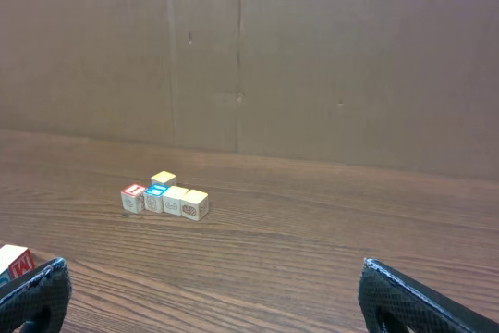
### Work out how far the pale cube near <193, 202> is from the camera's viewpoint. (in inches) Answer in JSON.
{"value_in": 16.5}

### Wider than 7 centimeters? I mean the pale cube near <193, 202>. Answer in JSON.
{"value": false}

